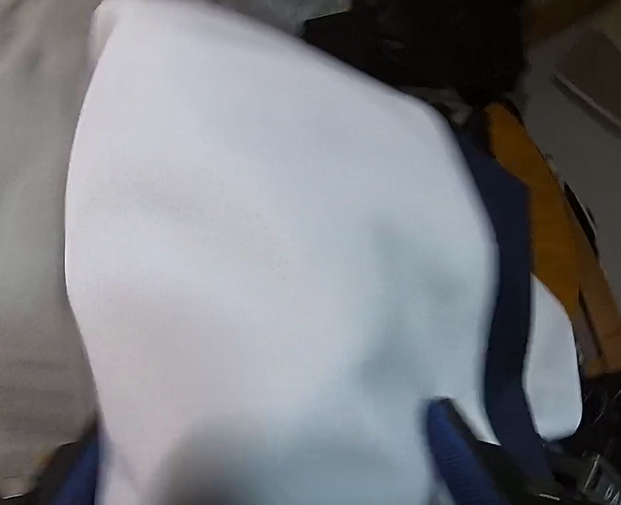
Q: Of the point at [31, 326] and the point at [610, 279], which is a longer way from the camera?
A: The point at [610, 279]
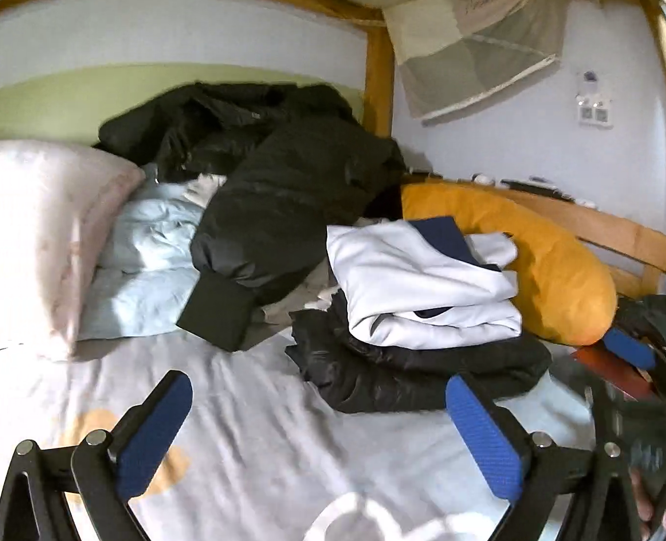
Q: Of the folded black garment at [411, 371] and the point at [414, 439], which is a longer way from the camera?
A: The folded black garment at [411, 371]
